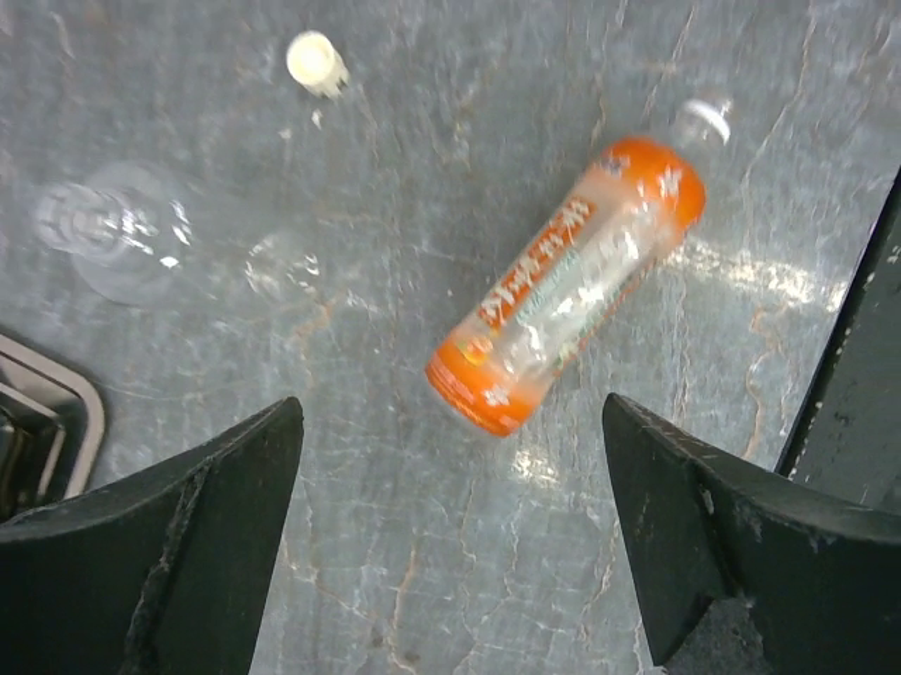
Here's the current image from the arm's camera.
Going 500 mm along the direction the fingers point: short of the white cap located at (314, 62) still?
No.
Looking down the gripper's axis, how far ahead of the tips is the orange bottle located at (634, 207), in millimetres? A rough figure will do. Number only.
142
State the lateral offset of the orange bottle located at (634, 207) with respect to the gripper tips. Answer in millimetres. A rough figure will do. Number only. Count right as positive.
88
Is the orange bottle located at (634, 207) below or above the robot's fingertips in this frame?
Above.
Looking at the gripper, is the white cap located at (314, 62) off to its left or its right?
left
